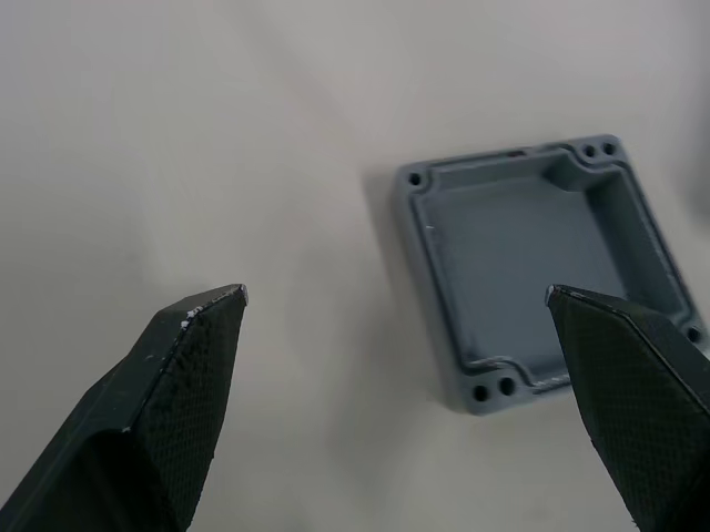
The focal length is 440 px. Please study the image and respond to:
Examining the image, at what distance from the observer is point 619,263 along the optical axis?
0.152m

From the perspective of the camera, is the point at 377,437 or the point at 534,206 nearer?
the point at 377,437

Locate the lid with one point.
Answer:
[543, 278]

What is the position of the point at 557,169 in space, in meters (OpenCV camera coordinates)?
(0.074, -0.034, 0.157)

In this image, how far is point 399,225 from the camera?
14.6 centimetres

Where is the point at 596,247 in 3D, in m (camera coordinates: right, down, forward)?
(0.085, -0.006, 0.152)

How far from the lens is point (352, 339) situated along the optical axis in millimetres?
131

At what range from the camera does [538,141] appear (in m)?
0.166

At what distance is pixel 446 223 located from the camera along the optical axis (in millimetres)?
143

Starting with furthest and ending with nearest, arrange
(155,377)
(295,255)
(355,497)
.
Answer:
1. (295,255)
2. (355,497)
3. (155,377)

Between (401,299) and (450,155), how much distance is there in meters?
0.058

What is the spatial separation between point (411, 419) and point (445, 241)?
5.6cm

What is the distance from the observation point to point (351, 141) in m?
0.155

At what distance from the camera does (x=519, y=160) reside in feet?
0.494

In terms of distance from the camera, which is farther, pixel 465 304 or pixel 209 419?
pixel 465 304

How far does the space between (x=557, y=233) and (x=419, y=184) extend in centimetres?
5.1

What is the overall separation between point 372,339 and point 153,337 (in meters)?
0.074

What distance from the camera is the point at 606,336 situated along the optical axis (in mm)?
76
